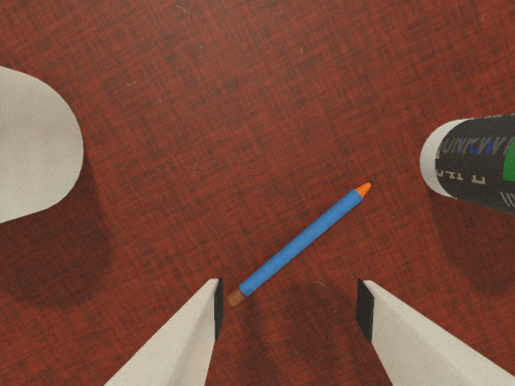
- claw tip to the pen distance: 61 mm
- the point at (x=230, y=145) vs the point at (x=502, y=9) closer to fingers: the point at (x=230, y=145)
- vertical end effector jog to the point at (x=367, y=355) in wrist frame: 75 mm down
- lateral gap from the fingertips to the point at (x=367, y=355): 56 mm to the right
- fingers to the point at (x=367, y=355) forward along the approach axis: 69 mm
